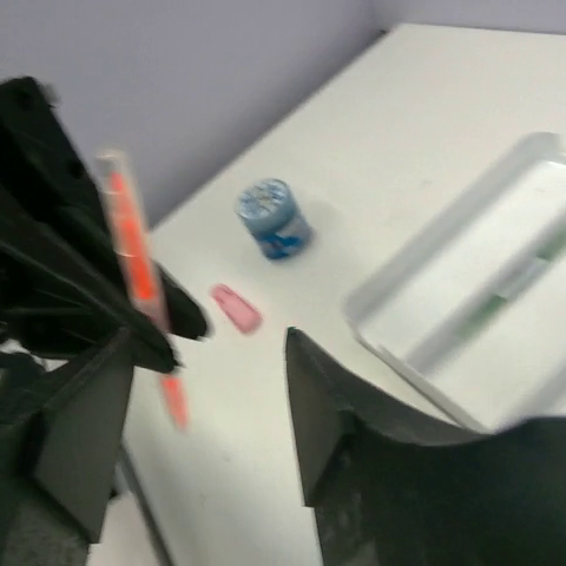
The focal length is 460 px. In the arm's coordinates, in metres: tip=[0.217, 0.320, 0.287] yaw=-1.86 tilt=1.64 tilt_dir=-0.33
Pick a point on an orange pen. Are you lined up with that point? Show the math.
Orange pen: at (125, 217)
Where the gripper would land if lowered straight down: (400, 548)
Error right in the image ≈ -0.003 m
Error up in the image ≈ 0.015 m
Image right, in the arm's axes = (cos(yaw), sin(yaw)) = (cos(-1.86), sin(-1.86)) = (-0.285, -0.958)
Image up, in the arm's axes = (-sin(yaw), cos(yaw)) = (0.958, -0.285)
Move = error right · image right + error up · image up = -0.003 · (-0.285, -0.958) + 0.015 · (0.958, -0.285) = (0.015, -0.001) m
Goal = tip + move = (0.217, 0.320) + (0.015, -0.001) = (0.232, 0.319) m
Length of the move = √(0.015² + (-0.001)²) = 0.015 m
Lined up (within 0.02 m)? 0.015 < 0.02, so yes
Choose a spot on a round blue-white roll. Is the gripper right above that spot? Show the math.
Round blue-white roll: at (269, 212)
Where the gripper would land if lowered straight down: (400, 548)
Error right in the image ≈ -0.043 m
Error up in the image ≈ 0.311 m
Image right, in the arm's axes = (cos(yaw), sin(yaw)) = (cos(-1.86), sin(-1.86)) = (-0.285, -0.958)
Image up, in the arm's axes = (-sin(yaw), cos(yaw)) = (0.958, -0.285)
Move = error right · image right + error up · image up = -0.043 · (-0.285, -0.958) + 0.311 · (0.958, -0.285) = (0.310, -0.047) m
Goal = tip + move = (0.217, 0.320) + (0.310, -0.047) = (0.527, 0.273) m
Length of the move = √(0.310² + (-0.047)²) = 0.314 m
Lined up (within 0.02 m)? 0.314 ≥ 0.02, so no
